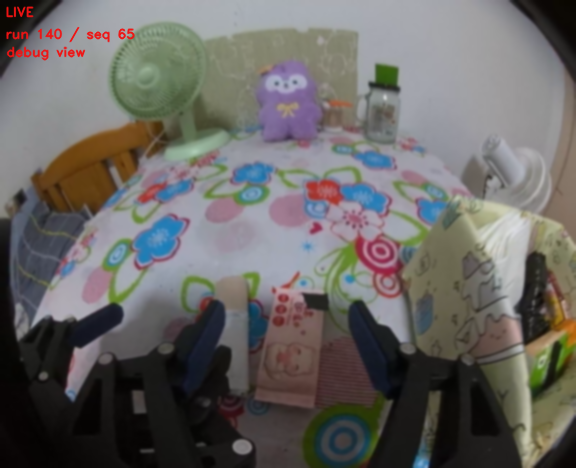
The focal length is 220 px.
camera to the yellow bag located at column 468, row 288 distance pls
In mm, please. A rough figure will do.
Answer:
Around 82 millimeters.
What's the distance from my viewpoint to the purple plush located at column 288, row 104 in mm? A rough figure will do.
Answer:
It's about 394 millimeters away.
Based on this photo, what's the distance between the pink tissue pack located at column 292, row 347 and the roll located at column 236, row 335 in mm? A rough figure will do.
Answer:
I'd say 40 millimeters.
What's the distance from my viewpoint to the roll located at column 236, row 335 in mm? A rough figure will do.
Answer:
About 144 millimeters from the camera.
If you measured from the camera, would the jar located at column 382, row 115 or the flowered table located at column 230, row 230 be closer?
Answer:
The flowered table, it seems.
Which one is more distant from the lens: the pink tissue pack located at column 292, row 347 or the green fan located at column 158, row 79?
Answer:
I'd go with the green fan.
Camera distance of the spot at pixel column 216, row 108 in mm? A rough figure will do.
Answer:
501 millimeters, roughly.
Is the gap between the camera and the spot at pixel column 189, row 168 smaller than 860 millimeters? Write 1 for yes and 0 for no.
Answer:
1
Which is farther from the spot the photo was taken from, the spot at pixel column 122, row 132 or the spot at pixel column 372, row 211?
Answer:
The spot at pixel column 122, row 132 is more distant.
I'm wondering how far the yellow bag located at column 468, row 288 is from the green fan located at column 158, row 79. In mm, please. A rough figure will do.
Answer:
Best guess: 482 millimeters.
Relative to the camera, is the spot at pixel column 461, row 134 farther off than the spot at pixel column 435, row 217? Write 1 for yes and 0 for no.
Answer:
1
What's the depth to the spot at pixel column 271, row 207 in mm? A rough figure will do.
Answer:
Close to 271 millimeters.
